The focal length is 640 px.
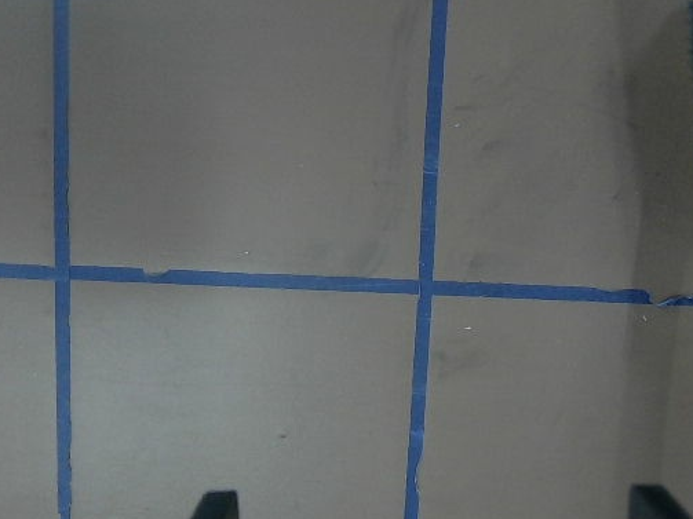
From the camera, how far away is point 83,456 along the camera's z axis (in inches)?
18.03

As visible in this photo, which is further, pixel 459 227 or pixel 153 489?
pixel 153 489

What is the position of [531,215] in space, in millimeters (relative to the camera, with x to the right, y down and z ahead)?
(124, -30, 422)

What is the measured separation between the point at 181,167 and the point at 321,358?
0.522ft

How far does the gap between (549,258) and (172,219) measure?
0.25 m

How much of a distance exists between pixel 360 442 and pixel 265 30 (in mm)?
285

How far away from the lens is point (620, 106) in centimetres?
41.0

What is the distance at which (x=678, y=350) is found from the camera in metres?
0.43

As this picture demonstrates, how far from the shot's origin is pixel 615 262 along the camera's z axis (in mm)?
422

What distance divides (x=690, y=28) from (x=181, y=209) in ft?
1.17

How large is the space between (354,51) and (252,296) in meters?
0.18

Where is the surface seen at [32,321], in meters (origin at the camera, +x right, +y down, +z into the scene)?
(-0.214, 0.042, 0.448)

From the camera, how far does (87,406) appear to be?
0.45m

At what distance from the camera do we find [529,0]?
0.41m

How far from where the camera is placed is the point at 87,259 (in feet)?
1.45

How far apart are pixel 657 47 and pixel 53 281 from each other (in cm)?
43.1

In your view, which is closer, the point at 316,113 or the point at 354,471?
the point at 316,113

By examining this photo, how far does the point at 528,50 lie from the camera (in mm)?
409

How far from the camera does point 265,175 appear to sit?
1.403ft

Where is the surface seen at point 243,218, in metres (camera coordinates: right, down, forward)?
(-0.069, -0.028, 0.432)
